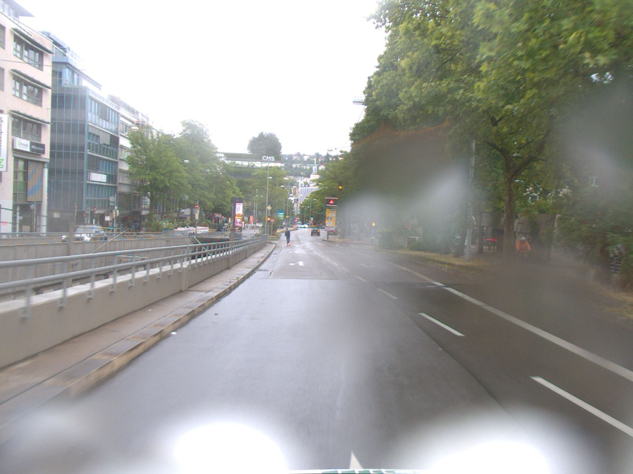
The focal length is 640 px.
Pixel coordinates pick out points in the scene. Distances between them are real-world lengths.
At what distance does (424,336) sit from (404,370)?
2.83 metres

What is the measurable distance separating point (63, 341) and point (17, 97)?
5108cm

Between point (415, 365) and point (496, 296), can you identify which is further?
point (496, 296)

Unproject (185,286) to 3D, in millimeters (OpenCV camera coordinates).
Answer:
(-3044, 1100, 14989)

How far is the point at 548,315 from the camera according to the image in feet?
42.5

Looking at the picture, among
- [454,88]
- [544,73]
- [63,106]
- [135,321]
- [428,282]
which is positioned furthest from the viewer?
[63,106]

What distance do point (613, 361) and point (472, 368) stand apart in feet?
6.64

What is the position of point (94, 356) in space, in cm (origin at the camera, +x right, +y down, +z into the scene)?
(-249, 128, 728)

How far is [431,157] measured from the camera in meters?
32.0

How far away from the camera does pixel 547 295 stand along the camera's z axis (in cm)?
1620

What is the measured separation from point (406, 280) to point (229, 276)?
6.28 m

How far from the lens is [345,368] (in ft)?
24.3

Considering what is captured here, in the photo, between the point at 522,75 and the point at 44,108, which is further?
the point at 44,108

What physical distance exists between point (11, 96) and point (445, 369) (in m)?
51.9

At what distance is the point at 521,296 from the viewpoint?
1726 cm

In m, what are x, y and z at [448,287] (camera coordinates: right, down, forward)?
(4.12, 1.51, 19.86)

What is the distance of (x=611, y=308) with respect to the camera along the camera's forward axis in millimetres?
12818

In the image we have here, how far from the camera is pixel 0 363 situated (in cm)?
620

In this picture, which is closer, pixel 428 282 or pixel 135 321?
pixel 135 321

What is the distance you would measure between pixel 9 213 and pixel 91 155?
23.2 metres

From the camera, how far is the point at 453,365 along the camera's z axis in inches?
300

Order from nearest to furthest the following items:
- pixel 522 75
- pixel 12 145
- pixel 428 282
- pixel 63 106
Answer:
pixel 522 75 < pixel 428 282 < pixel 12 145 < pixel 63 106

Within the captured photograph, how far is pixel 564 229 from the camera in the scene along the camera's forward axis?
18.6m
